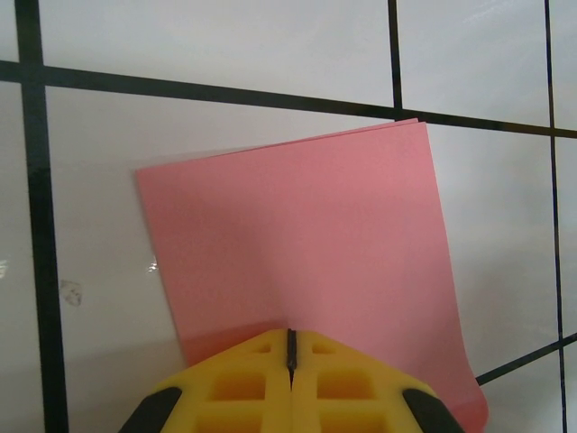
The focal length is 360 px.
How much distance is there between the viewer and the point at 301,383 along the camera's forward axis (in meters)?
0.066

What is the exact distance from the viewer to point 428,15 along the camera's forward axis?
0.412 feet

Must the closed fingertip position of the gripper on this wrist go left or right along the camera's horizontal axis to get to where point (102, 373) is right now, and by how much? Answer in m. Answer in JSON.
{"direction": "left", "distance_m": 0.041}

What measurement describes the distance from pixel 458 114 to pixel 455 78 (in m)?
0.013

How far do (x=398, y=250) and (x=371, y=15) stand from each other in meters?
0.076

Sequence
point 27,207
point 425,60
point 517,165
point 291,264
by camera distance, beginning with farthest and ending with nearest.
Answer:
point 517,165 → point 425,60 → point 291,264 → point 27,207

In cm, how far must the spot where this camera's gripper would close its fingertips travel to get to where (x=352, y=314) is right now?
2.4

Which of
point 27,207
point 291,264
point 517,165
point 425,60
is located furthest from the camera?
point 517,165

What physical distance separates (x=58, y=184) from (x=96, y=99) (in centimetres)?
2.0

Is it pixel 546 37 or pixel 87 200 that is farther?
pixel 546 37

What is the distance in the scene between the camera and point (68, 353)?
7.3 cm

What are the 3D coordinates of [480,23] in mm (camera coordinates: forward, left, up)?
(140, -77, 77)

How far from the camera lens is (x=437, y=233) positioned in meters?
0.127

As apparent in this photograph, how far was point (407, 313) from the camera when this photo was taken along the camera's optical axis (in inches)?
4.69

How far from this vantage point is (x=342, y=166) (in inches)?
4.19

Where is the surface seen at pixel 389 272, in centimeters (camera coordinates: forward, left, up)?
(11.5, -3.3, -1.8)

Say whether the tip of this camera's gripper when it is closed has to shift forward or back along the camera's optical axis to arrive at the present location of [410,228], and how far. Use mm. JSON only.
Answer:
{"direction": "forward", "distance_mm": 26}

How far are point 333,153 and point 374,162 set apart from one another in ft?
0.053

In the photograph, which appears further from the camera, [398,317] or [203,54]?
[398,317]

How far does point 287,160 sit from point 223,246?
2.9 centimetres

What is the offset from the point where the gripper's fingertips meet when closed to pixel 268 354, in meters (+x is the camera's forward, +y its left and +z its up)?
(-0.016, 0.005, 0.005)

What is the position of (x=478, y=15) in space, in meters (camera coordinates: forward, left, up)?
(0.139, -0.076, 0.080)

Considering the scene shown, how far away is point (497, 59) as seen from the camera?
5.72 inches

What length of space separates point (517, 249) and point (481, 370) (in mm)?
53

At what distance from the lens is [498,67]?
14.6 cm

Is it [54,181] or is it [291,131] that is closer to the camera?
[54,181]

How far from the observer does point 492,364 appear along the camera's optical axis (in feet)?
0.465
